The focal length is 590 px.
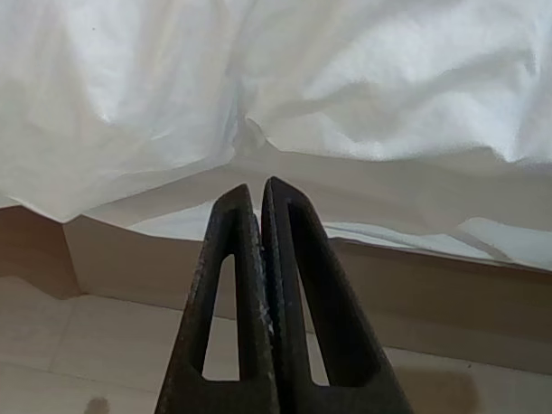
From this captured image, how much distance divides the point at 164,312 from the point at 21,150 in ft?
1.476

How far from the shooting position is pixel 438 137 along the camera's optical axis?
0.395 meters

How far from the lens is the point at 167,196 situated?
0.511 m

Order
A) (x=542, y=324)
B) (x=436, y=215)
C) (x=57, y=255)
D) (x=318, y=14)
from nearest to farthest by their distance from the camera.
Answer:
(x=318, y=14) → (x=436, y=215) → (x=542, y=324) → (x=57, y=255)

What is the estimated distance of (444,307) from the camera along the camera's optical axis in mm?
744

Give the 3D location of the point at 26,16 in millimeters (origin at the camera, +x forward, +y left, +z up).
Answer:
(371, 163, 124)

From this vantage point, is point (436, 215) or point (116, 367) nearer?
point (436, 215)

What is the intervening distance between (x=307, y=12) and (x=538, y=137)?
0.169 m

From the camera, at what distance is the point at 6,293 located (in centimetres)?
81.8

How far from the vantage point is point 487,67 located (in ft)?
1.246

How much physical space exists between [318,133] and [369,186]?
113 mm

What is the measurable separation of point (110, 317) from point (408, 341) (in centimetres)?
41.5

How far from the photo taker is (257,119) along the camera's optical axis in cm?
40.3

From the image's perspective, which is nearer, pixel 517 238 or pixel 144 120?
pixel 144 120

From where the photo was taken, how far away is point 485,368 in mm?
836

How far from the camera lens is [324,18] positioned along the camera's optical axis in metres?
0.364

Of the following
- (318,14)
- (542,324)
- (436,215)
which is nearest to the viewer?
(318,14)

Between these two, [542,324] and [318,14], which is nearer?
[318,14]

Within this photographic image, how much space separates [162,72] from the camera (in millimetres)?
385

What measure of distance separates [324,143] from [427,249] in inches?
7.55

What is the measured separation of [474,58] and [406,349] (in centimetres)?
54.8

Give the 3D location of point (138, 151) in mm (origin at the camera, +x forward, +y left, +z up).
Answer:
(405, 96, 39)

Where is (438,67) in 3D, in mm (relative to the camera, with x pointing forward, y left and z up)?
(377, -98, 85)
